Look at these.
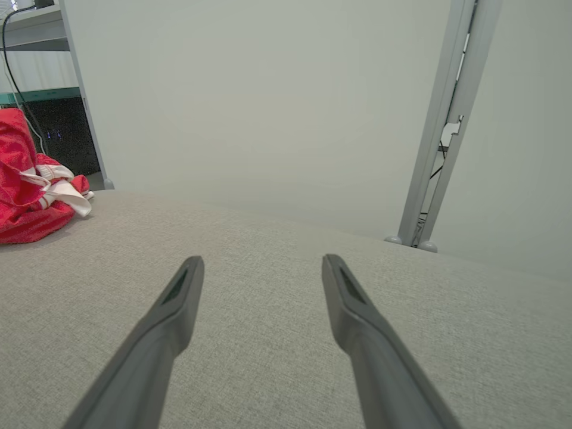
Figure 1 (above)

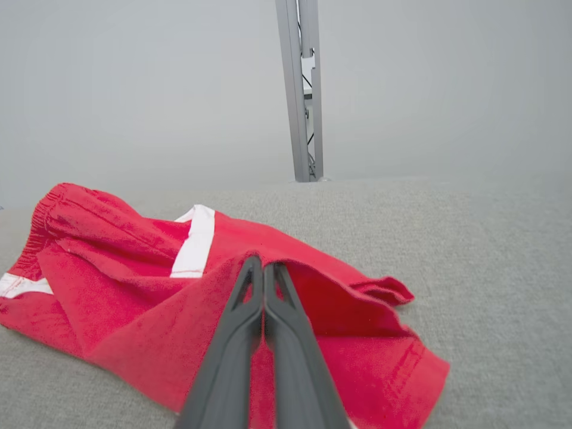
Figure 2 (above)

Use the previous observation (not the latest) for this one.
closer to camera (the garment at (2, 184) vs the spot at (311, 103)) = the garment at (2, 184)
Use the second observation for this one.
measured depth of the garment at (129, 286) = 18 centimeters
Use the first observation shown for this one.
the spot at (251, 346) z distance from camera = 23 centimeters
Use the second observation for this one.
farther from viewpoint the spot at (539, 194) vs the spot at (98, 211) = the spot at (539, 194)
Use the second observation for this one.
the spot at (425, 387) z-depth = 14 centimeters
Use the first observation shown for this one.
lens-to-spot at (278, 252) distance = 35 centimeters
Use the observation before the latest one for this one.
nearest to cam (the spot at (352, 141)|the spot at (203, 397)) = the spot at (203, 397)
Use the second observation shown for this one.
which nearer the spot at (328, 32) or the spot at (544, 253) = the spot at (544, 253)
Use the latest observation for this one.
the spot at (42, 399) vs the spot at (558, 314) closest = the spot at (42, 399)
